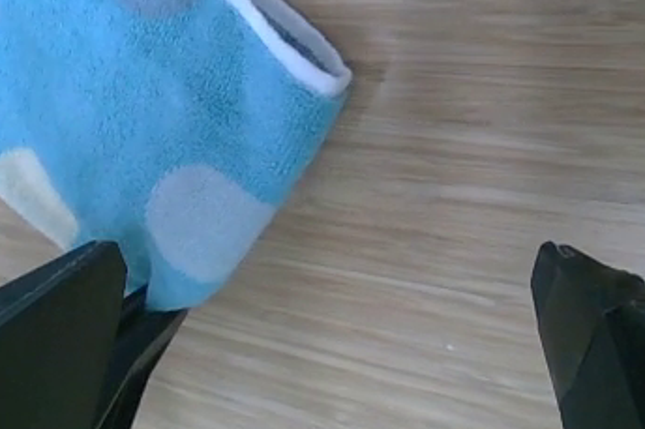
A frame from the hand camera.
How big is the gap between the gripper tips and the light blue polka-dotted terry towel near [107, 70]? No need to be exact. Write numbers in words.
one hundred twenty-nine millimetres
